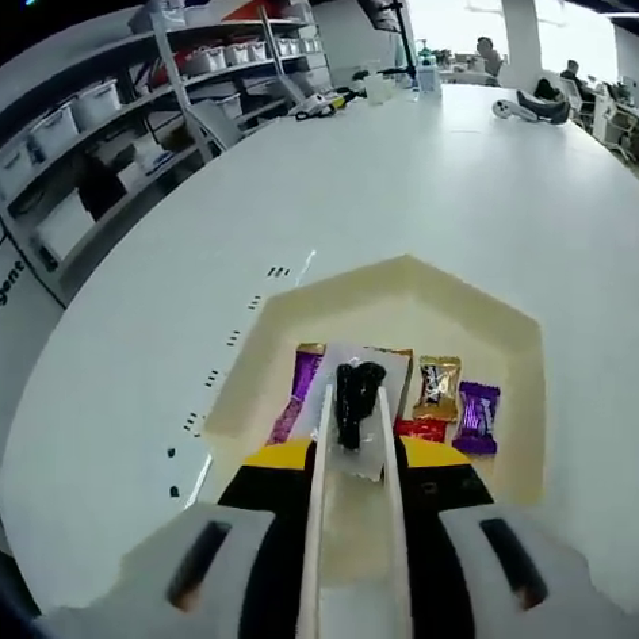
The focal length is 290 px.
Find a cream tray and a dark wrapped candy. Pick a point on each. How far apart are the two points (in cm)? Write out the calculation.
Cream tray: at (512, 335), depth ≈ 16.3 cm
Dark wrapped candy: at (355, 397), depth ≈ 15.1 cm
Offset in the image plane ≈ 10.6 cm
Depth offset = 16.3 − 15.1 = 1.2 cm
Total distance = √(offset in the image plane² + depth offset²) = √(10.6² + 1.2²) = 10.7 cm
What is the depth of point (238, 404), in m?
0.172
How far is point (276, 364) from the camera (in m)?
0.200
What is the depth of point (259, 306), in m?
0.257
